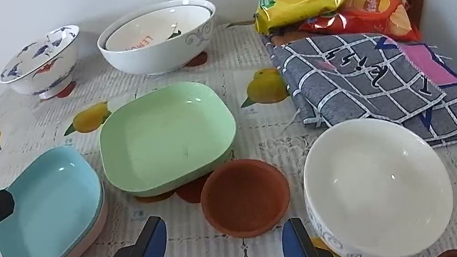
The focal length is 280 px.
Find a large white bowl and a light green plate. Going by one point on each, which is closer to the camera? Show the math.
Large white bowl: pixel (378, 195), depth ≈ 20.2 cm
Light green plate: pixel (174, 133), depth ≈ 31.2 cm
Comparison: 20.2 < 31.2
Closer: large white bowl
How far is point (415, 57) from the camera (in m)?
0.287
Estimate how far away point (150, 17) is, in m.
0.452
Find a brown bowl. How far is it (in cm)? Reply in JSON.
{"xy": [245, 196], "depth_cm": 23.4}
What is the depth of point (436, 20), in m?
0.405
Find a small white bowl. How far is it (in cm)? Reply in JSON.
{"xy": [154, 31], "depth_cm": 45.9}
